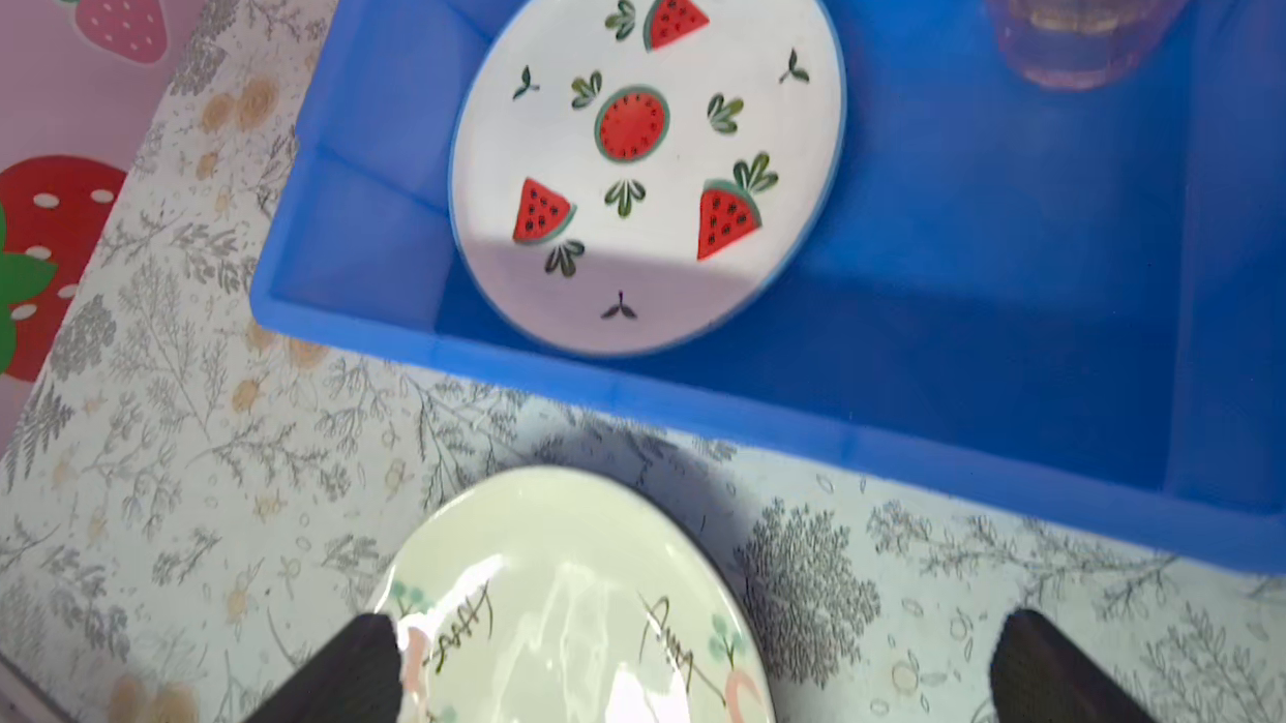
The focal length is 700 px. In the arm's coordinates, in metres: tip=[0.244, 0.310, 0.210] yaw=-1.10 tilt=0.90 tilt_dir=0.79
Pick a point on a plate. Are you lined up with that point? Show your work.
Plate: pixel (657, 100)
Spot straight below the gripper: (880, 584)
Error right in the image ≈ -0.086 m
Error up in the image ≈ 0.208 m
Image right, in the arm's axes = (cos(yaw), sin(yaw)) = (cos(-1.10), sin(-1.10)) = (0.454, -0.891)
Image up, in the arm's axes = (-sin(yaw), cos(yaw)) = (0.891, 0.454)
Move = error right · image right + error up · image up = -0.086 · (0.454, -0.891) + 0.208 · (0.891, 0.454) = (0.146, 0.171) m
Target = tip + move = (0.244, 0.310) + (0.146, 0.171) = (0.390, 0.481) m
Length of the move = √(0.146² + 0.171²) = 0.225 m
Lined up (within 0.02 m)? 0.225 ≥ 0.02, so no
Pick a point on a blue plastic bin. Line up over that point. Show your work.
Blue plastic bin: pixel (1056, 329)
Spot straight below the gripper: (880, 584)
Error right in the image ≈ 0.074 m
Error up in the image ≈ 0.084 m
Image right, in the arm's axes = (cos(yaw), sin(yaw)) = (cos(-1.10), sin(-1.10)) = (0.454, -0.891)
Image up, in the arm's axes = (-sin(yaw), cos(yaw)) = (0.891, 0.454)
Move = error right · image right + error up · image up = 0.074 · (0.454, -0.891) + 0.084 · (0.891, 0.454) = (0.108, -0.028) m
Target = tip + move = (0.244, 0.310) + (0.108, -0.028) = (0.352, 0.282) m
Length of the move = √(0.108² + (-0.028)²) = 0.112 m
Lined up already (within 0.02 m)? 0.112 ≥ 0.02, so no
